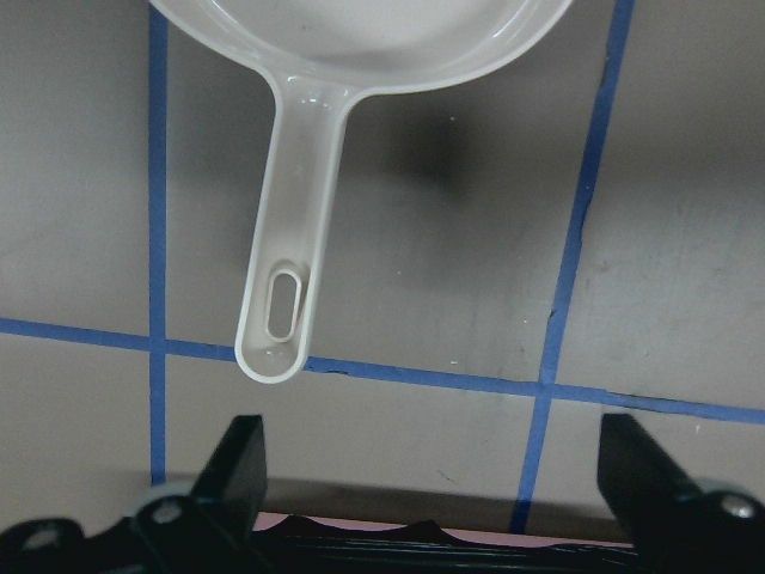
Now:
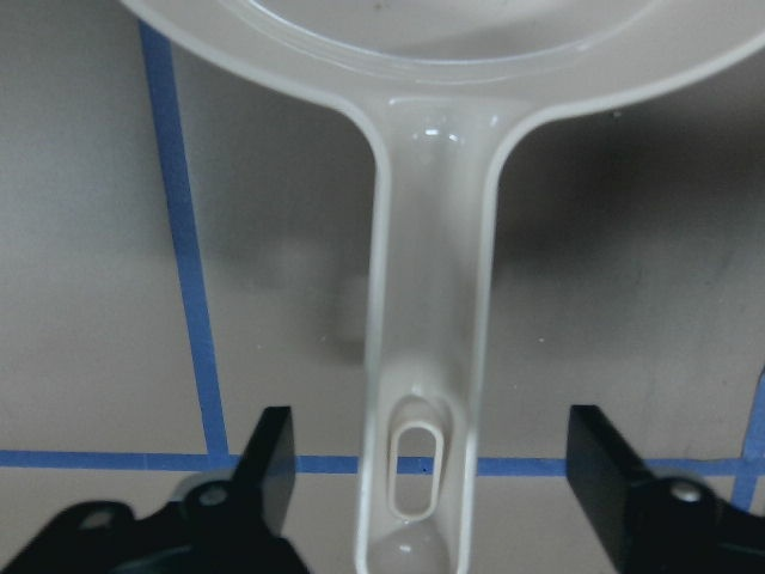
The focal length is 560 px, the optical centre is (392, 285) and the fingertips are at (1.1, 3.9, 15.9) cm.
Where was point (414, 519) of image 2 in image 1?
[279, 341]
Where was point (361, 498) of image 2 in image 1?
[241, 315]
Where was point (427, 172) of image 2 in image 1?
[306, 123]
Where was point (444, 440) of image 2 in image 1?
[302, 286]
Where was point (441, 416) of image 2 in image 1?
[303, 273]
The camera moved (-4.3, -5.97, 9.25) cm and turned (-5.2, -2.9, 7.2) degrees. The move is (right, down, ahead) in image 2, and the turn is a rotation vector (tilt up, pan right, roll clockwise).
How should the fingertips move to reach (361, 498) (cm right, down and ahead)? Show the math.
Match in image 1: (241, 315)
Lens distortion: small
Corrected for the turn = (241, 315) rotated by (5.2, 2.9, -7.2) degrees = (273, 281)
Disparity in y = 281 - 498 = -217 px
Pixels from centre = 281 - 285 = -4 px
Depth = (focal length * move down - pixels from centre * move ahead) / disparity = (560 * (-5.97) - (-4) * 9.25) / (-217) = (-3343.2 - (-37)) / (-217) = -3306.2 / (-217) = 15.2 cm
Right of the camera = (x - centre x) * depth / focal length = (361 - 392) * 15.2 / 560 = -0.8 cm
Down from the camera = (y - centre y) * depth / focal length = (498 - 285) * 15.2 / 560 = 5.8 cm
Offset = (right, down, depth) - fingertips = (-0.8, 5.8, 15.2) - (1.1, 3.9, 15.9) = (-1.9, 1.9, -0.7) cm
Between the fingers? maybe
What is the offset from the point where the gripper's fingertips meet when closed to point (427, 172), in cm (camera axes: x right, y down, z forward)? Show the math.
Match in image 1: (306, 123)
Lens distortion: small
Corrected for the turn = (306, 123) rotated by (5.2, 2.9, -7.2) degrees = (309, 79)
Disparity in x = 309 - 427 = -118 px
Pixels from centre = 309 - 392 = -83 px
Depth = (focal length * move right - pixels from centre * move ahead) / disparity = (560 * (-4.3) - (-83) * 9.25) / (-118) = (-2408 - (-767.75)) / (-118) = -1640.25 / (-118) = 13.9 cm
Right of the camera = (x - centre x) * depth / focal length = (427 - 392) * 13.9 / 560 = 0.9 cm
Down from the camera = (y - centre y) * depth / focal length = (172 - 285) * 13.9 / 560 = -2.8 cm
Offset = (right, down, depth) - fingertips = (0.9, -2.8, 13.9) - (1.1, 3.9, 15.9) = (-0.2, -6.7, -2.0) cm
Between the fingers? no
